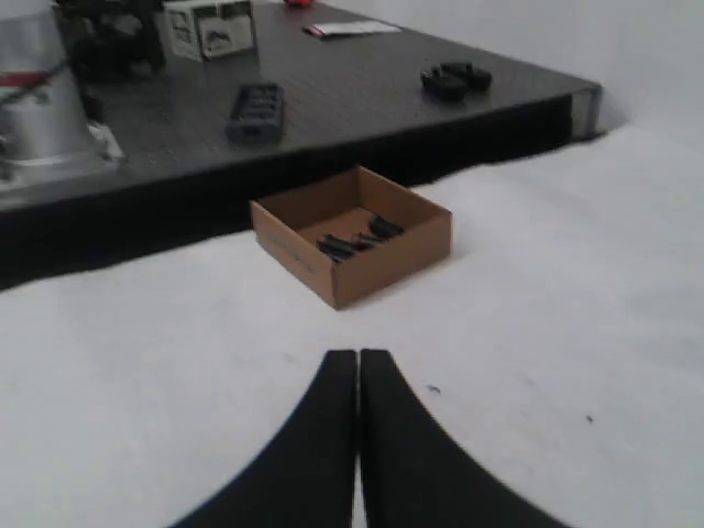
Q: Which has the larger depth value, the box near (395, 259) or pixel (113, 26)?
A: Pixel (113, 26).
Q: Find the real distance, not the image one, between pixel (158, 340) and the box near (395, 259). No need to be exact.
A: 22 centimeters.
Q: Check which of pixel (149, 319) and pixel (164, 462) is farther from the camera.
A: Pixel (149, 319).
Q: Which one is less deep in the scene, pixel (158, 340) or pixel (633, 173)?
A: Pixel (158, 340).
